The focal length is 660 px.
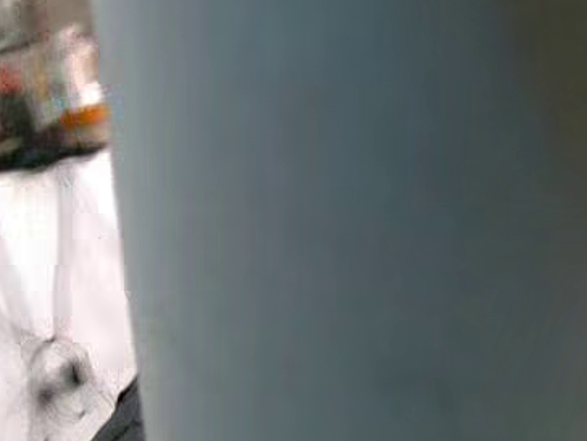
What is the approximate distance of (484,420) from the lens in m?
0.047

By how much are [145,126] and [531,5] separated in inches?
1.06

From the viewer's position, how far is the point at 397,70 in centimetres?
4.3

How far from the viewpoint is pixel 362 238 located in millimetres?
45

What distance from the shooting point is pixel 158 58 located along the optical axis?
0.045 m

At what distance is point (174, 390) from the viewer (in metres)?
0.053

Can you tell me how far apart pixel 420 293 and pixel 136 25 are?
0.088 ft

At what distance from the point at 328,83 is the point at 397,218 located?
0.033ft

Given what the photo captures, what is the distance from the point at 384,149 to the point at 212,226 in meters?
0.013

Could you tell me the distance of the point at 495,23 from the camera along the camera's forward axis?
0.139 feet

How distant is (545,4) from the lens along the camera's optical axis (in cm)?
4.2

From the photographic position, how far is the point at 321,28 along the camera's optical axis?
0.141 feet

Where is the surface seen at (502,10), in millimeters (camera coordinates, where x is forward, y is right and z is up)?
(42, 13, 13)

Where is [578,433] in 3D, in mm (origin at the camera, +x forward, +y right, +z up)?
(47, 21, -16)

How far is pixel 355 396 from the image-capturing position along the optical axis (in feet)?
0.155

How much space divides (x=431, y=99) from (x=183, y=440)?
34mm

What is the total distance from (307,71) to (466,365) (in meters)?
0.023

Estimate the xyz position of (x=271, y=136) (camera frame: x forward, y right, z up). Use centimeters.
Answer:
(4.4, -0.1, 0.6)
